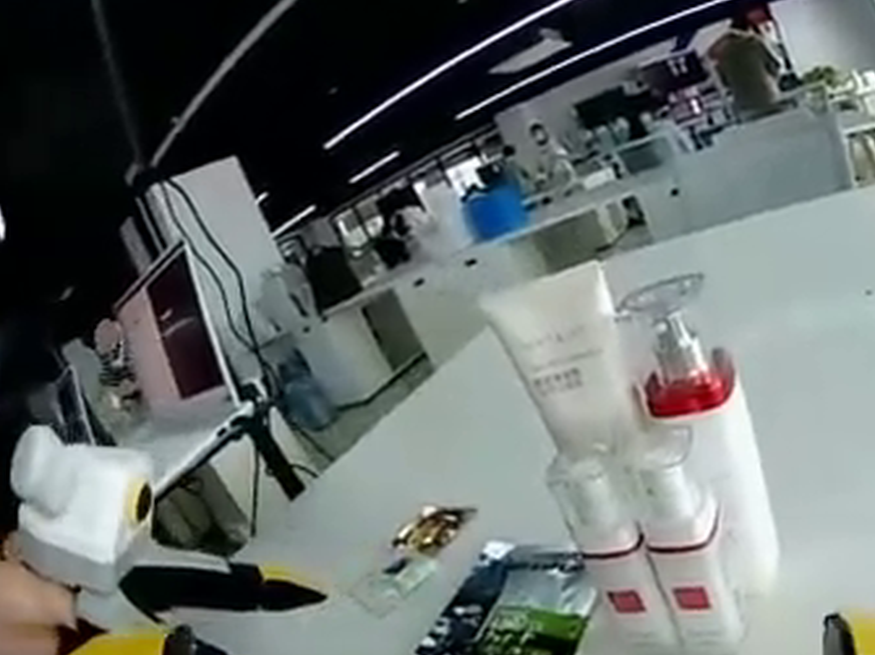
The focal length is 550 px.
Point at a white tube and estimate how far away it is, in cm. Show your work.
Pixel: (557, 330)
Endpoints: (522, 380), (622, 347)
Span in the image = sqrt((622 - 522)**2 + (380 - 347)**2) = 105 px
Real span ~ 4.9 cm
Depth = focal length * real span / span in the image = 550 * 4.9 / 105 = 25.7 cm
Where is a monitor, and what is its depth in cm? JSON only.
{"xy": [163, 319], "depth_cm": 69.5}
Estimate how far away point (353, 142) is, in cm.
502.9
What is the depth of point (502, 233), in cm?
291.3
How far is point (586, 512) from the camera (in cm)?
21.6
